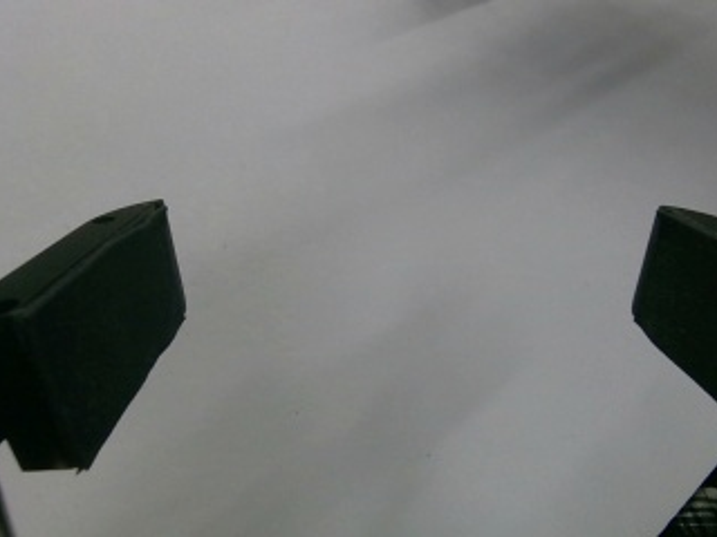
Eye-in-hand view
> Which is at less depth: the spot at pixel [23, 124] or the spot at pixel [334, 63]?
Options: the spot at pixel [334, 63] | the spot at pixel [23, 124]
the spot at pixel [23, 124]
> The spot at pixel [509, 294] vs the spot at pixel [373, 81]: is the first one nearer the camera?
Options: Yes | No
Yes
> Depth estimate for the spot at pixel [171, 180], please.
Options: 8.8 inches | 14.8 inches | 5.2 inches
8.8 inches
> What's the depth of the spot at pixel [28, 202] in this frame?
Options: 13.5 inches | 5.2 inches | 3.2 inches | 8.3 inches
8.3 inches
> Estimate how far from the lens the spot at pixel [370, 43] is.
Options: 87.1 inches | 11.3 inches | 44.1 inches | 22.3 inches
11.3 inches
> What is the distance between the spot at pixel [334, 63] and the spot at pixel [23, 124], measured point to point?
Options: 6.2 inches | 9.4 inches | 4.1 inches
6.2 inches
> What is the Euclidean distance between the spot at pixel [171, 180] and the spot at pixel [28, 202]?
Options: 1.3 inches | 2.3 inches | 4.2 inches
2.3 inches
